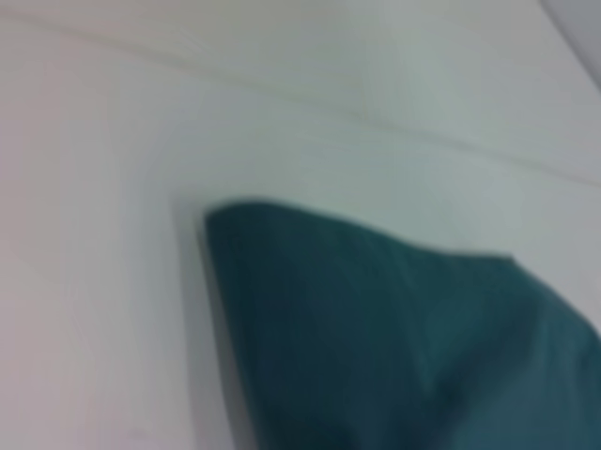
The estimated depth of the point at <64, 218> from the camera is 28 centimetres.
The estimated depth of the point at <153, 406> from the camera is 25 centimetres.
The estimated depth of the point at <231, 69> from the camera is 42 centimetres.
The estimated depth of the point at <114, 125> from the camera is 33 centimetres.
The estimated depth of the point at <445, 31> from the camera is 72 centimetres.
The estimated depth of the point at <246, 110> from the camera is 40 centimetres.
